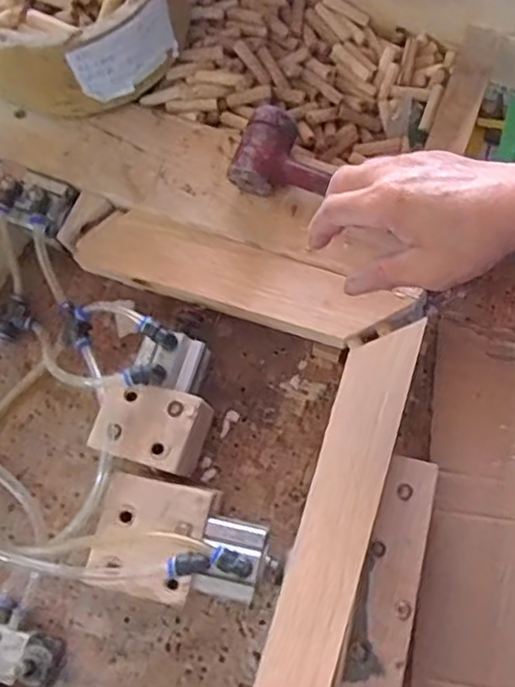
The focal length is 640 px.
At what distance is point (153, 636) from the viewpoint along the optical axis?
55.5 cm

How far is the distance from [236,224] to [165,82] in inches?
6.78

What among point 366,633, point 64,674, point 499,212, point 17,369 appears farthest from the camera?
point 17,369

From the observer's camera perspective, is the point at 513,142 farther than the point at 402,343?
Yes

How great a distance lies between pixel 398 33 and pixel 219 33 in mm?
184

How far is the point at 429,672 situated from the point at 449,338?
0.897ft

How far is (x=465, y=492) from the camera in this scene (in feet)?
1.806

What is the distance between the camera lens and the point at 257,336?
23.89 inches

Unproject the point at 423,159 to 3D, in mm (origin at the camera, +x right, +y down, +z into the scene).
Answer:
(109, -121, 405)

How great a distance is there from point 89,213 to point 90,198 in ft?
0.044

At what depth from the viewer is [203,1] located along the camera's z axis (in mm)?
632

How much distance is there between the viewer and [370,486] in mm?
500

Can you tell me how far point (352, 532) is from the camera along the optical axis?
48.8 centimetres

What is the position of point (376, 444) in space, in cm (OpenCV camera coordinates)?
(9.4, 7.7, 50.8)

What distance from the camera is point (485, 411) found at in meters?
0.565

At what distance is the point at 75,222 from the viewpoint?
60.7cm

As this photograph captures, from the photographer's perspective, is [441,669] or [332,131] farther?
[332,131]

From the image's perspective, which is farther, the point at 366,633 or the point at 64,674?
the point at 64,674

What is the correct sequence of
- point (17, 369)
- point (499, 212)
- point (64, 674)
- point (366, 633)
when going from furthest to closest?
point (17, 369), point (64, 674), point (366, 633), point (499, 212)

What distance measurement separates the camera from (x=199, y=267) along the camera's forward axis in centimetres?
57.2

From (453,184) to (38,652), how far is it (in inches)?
18.49

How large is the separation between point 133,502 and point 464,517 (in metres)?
0.272

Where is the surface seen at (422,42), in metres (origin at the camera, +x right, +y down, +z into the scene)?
(0.169, -0.308, 0.624)
